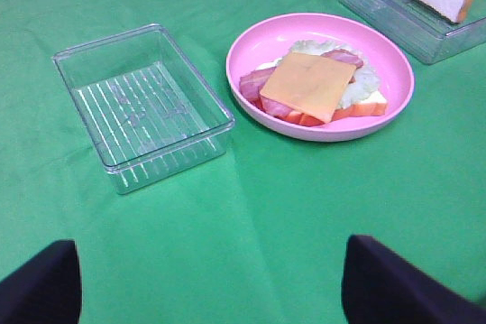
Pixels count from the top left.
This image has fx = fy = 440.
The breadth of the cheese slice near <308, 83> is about 8 cm.
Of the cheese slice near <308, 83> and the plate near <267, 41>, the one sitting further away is the plate.
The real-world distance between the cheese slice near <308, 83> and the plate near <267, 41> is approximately 11 cm.
